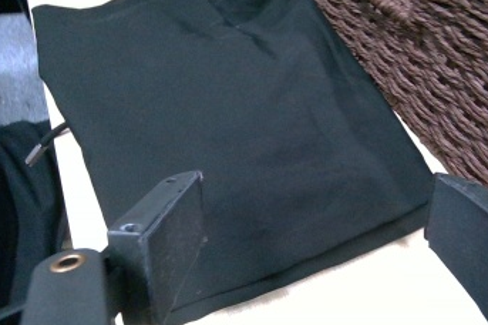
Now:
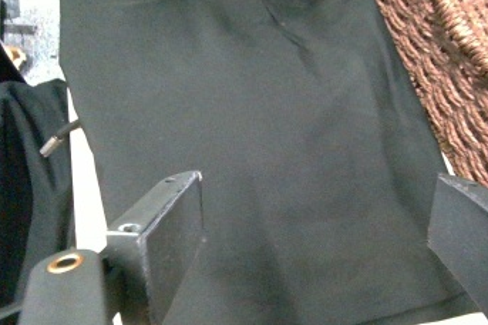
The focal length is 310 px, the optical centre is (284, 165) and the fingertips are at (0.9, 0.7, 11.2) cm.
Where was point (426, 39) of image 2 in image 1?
[356, 15]
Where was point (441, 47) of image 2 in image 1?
[369, 18]
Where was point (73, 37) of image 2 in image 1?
[51, 50]
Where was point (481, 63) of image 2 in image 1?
[399, 17]
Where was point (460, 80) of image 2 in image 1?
[388, 38]
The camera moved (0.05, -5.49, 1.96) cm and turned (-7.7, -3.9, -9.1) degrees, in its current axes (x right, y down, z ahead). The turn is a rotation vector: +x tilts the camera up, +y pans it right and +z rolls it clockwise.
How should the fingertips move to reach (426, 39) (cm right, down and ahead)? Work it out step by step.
Same point in image 1: (356, 15)
Lens distortion: small
Without the rotation = (356, 15) rotated by (7.7, 3.9, 9.1) degrees = (414, -27)
Disparity in y = -27 − 39 = -66 px
Pixels from centre = -27 − 165 = -192 px
Depth = (focal length × move down − pixels from centre × move ahead) / disparity = (310 × (-5.49) − (-192) × 1.96) / (-66) = (-1701.9 − (-376.32)) / (-66) = -1325.58 / (-66) = 20.1 cm
Right of the camera = (x − centre x) × depth / focal length = (426 − 284) × 20.1 / 310 = 9.2 cm
Down from the camera = (y − centre y) × depth / focal length = (39 − 165) × 20.1 / 310 = -8.2 cm
From the fingertips = (right, down, depth) − fingertips = (9.2, -8.2, 20.1) − (0.9, 0.7, 11.2) = (8.3, -8.9, 8.9) cm
If I closed now, would that point be between the fingertips? no
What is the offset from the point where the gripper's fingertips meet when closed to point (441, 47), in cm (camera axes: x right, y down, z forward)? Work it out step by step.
Same point in image 1: (369, 18)
Lens distortion: small
Without the rotation = (369, 18) rotated by (7.7, 3.9, 9.1) degrees = (428, -22)
Disparity in y = -22 − 47 = -69 px
Pixels from centre = -22 − 165 = -187 px
Depth = (focal length × move down − pixels from centre × move ahead) / disparity = (310 × (-5.49) − (-187) × 1.96) / (-69) = (-1701.9 − (-366.52)) / (-69) = -1335.38 / (-69) = 19.4 cm
Right of the camera = (x − centre x) × depth / focal length = (441 − 284) × 19.4 / 310 = 9.8 cm
Down from the camera = (y − centre y) × depth / focal length = (47 − 165) × 19.4 / 310 = -7.4 cm
From the fingertips = (right, down, depth) − fingertips = (9.8, -7.4, 19.4) − (0.9, 0.7, 11.2) = (8.9, -8.1, 8.2) cm
If I closed now, would that point be between the fingertips? no
